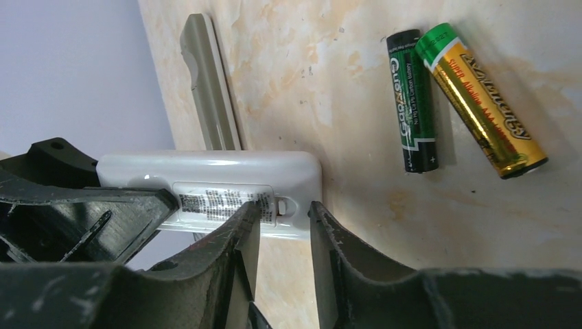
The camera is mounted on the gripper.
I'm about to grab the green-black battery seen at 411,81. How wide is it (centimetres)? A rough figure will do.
1 centimeter
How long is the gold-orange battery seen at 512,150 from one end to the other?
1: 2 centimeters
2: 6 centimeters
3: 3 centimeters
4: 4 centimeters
4
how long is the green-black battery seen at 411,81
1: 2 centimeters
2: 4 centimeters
2
